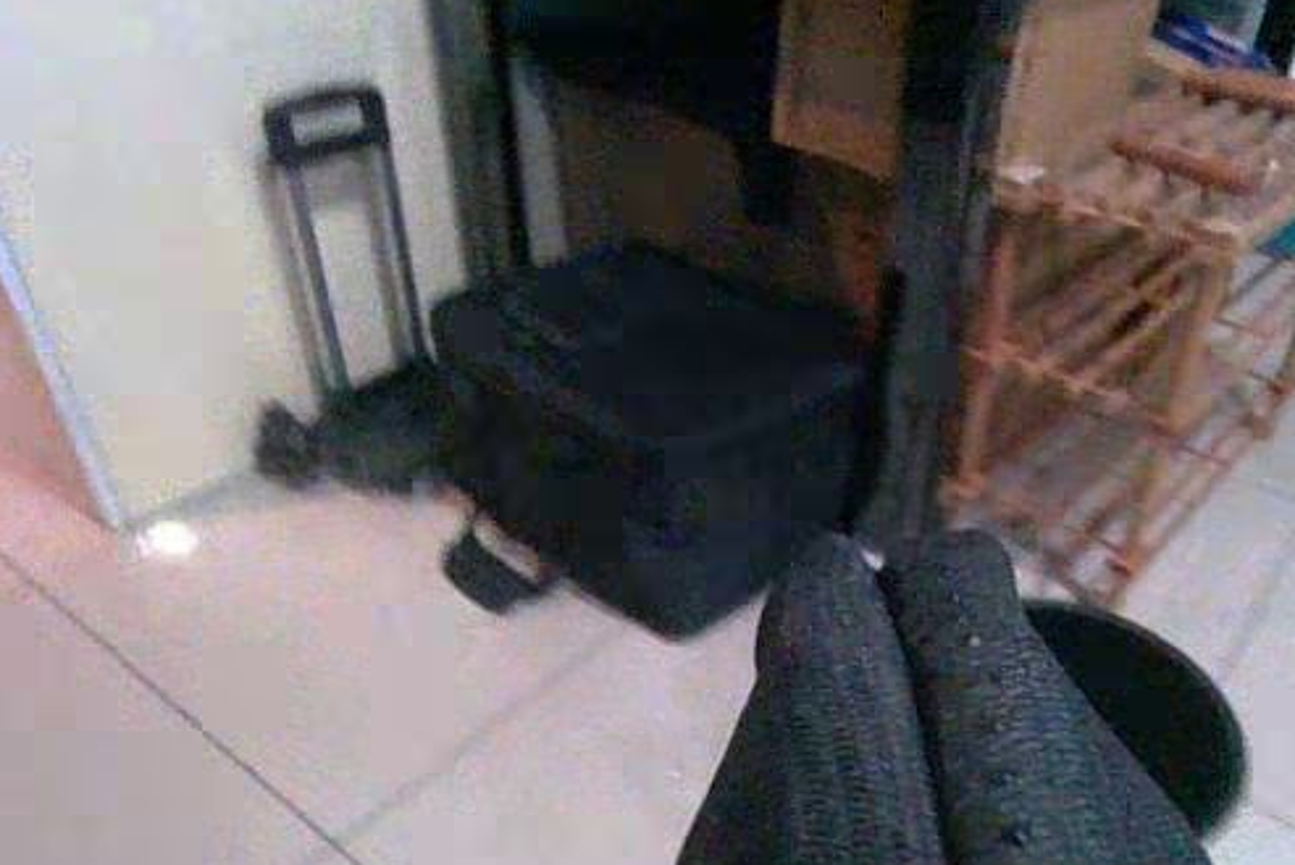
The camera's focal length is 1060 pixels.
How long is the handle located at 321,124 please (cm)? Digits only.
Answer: 13.7
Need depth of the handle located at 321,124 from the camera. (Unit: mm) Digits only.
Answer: 1153
